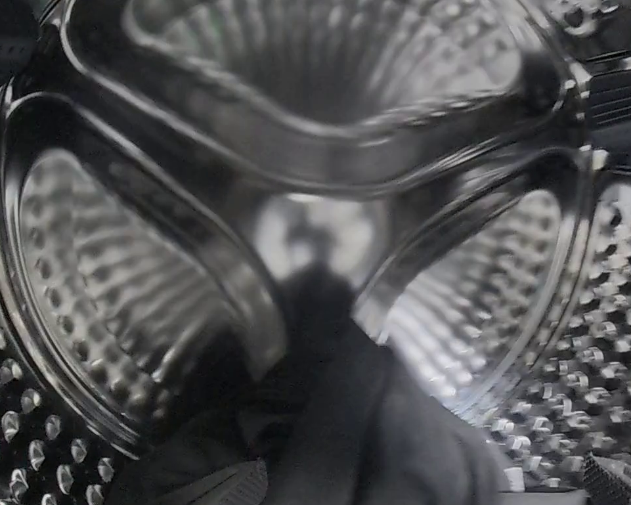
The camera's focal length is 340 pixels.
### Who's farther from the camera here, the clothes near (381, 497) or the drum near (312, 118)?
The drum.

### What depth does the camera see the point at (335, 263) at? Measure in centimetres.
About 22 cm.

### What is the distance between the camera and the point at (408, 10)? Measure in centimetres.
About 22 cm.

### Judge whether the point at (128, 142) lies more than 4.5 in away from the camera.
Yes.

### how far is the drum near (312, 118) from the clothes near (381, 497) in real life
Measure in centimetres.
About 20 cm.

